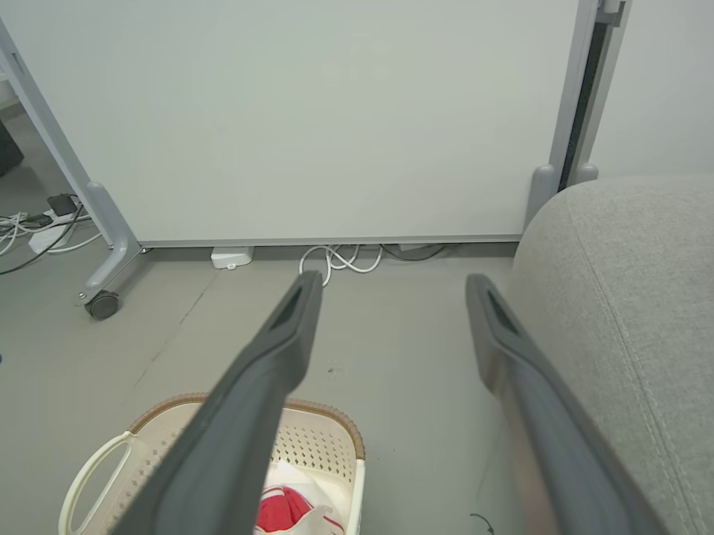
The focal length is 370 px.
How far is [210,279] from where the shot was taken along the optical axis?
2.982 ft

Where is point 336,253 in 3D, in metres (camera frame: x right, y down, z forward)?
(-0.050, -0.034, 0.894)

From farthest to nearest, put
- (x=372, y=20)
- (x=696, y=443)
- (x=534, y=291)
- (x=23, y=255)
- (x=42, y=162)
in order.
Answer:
(x=42, y=162) > (x=23, y=255) > (x=372, y=20) > (x=534, y=291) > (x=696, y=443)

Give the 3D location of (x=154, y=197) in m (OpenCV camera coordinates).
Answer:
(-0.447, -0.156, 0.845)

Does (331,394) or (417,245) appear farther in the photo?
(417,245)

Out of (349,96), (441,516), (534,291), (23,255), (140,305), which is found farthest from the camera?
(23,255)

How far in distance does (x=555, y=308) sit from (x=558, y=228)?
10.2 centimetres

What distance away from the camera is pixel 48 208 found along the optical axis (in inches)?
52.34

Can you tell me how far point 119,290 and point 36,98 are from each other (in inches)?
16.93

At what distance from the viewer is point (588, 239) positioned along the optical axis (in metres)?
0.324

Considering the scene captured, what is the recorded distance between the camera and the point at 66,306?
0.906 metres

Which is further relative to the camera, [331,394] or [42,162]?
[42,162]

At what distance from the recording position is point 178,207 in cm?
85.4

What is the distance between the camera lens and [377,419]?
1.887ft

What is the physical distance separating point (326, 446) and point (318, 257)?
1.699 ft

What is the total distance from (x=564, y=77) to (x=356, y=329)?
577 mm

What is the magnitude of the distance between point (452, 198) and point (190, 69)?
1.741 ft

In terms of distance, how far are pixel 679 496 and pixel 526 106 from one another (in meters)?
0.597

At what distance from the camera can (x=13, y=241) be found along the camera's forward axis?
117.2 centimetres

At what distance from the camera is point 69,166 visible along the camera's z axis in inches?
32.27

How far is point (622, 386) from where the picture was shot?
221 millimetres

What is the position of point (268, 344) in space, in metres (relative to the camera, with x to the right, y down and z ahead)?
(-0.019, 0.017, 0.082)

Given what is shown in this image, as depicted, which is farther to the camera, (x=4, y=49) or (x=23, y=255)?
(x=23, y=255)
